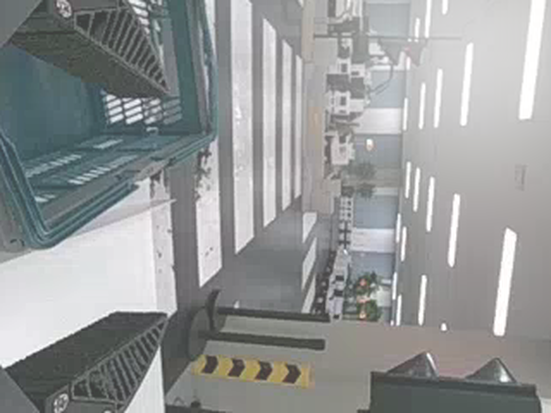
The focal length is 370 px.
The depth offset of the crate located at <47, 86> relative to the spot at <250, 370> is -7 feet.
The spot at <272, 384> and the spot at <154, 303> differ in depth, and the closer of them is the spot at <154, 303>.
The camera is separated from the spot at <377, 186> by 39 feet.
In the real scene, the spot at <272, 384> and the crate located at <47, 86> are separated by 8 feet, point to point.
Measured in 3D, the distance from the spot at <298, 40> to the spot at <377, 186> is 24 feet.
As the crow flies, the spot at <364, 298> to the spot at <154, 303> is 35 feet.
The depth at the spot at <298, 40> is 19 feet.
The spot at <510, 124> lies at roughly 13 feet from the camera.
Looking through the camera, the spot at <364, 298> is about 35 feet away.
